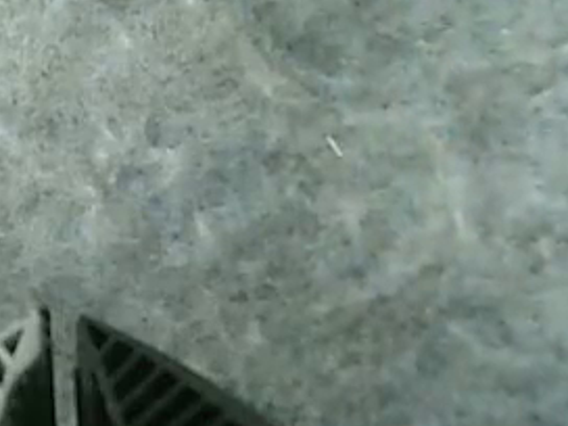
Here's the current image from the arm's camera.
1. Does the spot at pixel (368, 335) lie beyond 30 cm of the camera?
nope
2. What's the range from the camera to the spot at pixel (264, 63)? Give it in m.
0.166 m or so.
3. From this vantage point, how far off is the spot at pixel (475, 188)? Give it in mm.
Depth: 162 mm.
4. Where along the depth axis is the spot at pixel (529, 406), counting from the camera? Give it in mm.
154 mm or so.
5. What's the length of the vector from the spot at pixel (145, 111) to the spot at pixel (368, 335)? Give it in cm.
Somewhere around 5.4 cm.
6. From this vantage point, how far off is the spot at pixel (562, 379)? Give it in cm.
The spot at pixel (562, 379) sits about 15.5 cm away.
